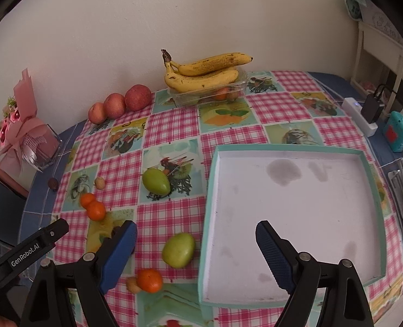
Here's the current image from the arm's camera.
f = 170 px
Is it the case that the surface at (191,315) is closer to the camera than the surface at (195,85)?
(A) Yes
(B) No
(A)
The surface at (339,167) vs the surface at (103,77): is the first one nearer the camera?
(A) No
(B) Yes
(B)
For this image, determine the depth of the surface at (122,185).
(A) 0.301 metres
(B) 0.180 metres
(A)
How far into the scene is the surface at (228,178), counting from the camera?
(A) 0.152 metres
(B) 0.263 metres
(B)
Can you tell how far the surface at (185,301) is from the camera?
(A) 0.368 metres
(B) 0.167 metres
(B)
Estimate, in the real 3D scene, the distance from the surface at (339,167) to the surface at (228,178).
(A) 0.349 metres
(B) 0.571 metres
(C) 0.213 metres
(C)
